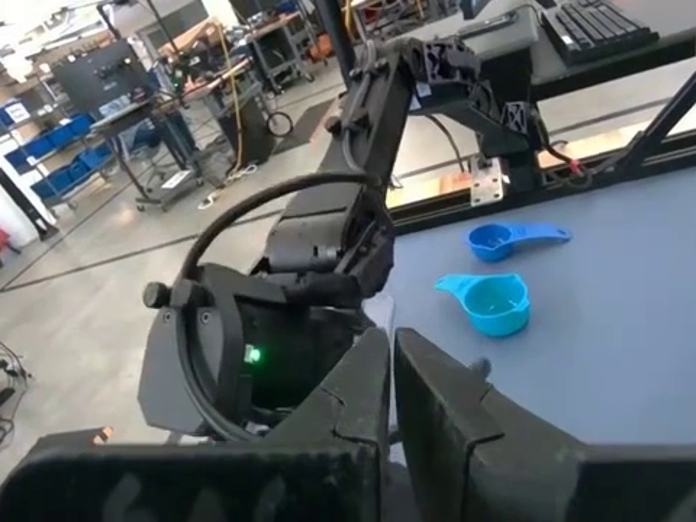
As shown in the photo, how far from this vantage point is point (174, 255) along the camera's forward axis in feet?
11.74

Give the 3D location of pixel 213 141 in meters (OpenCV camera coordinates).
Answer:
(-1.402, -1.247, 4.905)

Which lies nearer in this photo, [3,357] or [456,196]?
[456,196]

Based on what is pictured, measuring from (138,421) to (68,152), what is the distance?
4.43 meters

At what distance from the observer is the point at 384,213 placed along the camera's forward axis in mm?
290

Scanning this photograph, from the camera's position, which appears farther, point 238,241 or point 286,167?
point 286,167

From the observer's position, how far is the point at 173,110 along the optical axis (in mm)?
4341

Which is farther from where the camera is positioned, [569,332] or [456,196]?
[456,196]

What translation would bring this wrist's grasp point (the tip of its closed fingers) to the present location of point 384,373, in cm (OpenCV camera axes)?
(-0.4, -0.1, -2.9)

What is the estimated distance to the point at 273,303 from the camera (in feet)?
0.80

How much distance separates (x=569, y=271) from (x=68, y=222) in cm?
614.8

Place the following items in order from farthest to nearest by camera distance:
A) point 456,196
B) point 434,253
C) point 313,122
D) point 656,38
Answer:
point 313,122 > point 656,38 > point 456,196 > point 434,253

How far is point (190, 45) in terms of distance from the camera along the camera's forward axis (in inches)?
183.81

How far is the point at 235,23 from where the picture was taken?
5.32 metres

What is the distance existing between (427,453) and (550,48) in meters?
1.22

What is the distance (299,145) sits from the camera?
466.4 cm

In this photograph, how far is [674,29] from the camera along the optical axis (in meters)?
0.90

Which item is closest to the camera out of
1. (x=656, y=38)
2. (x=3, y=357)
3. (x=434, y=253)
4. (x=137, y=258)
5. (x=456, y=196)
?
(x=434, y=253)

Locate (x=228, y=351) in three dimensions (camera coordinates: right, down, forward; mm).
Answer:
(-51, 38, 198)

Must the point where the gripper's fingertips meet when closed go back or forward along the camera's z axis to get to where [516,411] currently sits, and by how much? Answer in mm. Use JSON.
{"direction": "back", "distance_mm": 43}

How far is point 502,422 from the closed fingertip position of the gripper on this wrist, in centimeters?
4.8

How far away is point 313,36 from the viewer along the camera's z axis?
19.360ft

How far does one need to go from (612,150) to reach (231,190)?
3964 mm

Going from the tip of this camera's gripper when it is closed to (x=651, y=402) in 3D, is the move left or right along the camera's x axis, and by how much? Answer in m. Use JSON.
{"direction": "right", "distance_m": 0.251}

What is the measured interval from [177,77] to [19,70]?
1.91 m

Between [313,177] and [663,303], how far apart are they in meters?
0.40

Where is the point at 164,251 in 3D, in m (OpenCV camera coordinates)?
(-1.468, -0.075, 3.748)
